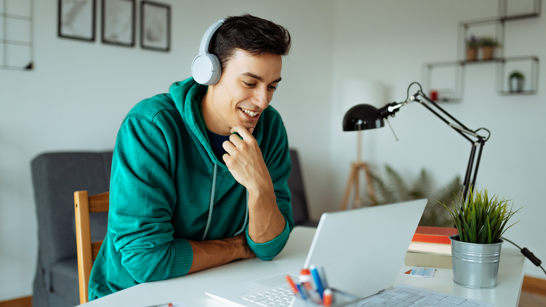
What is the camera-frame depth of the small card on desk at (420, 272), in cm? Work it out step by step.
Opposite edges: (404, 272), (433, 274)
Real size across the line of sight ~ 7.7 cm
Size in pixels = sqrt((433 - 404)**2 + (274 - 272)**2) = 29 px
Focal length ~ 400 px
Distance = focal length * real size / size in pixels = 400 * 7.7 / 29 = 106.2 cm
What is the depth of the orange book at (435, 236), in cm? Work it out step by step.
Opposite edges: (415, 230), (458, 233)
Real size across the line of sight ~ 12.3 cm
Size in pixels = sqrt((458 - 415)**2 + (233 - 230)**2) = 43 px
Distance = focal length * real size / size in pixels = 400 * 12.3 / 43 = 114.4 cm
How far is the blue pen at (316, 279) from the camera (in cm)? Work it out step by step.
Opposite edges: (311, 265), (322, 296)
Real size across the line of sight ~ 4.6 cm
Size in pixels = sqrt((322 - 311)**2 + (296 - 265)**2) = 33 px
Distance = focal length * real size / size in pixels = 400 * 4.6 / 33 = 55.8 cm
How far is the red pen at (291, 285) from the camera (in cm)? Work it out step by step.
Opposite edges: (286, 274), (297, 293)
Real size across the line of sight ~ 3.1 cm
Size in pixels = sqrt((297 - 286)**2 + (293 - 274)**2) = 22 px
Distance = focal length * real size / size in pixels = 400 * 3.1 / 22 = 56.4 cm
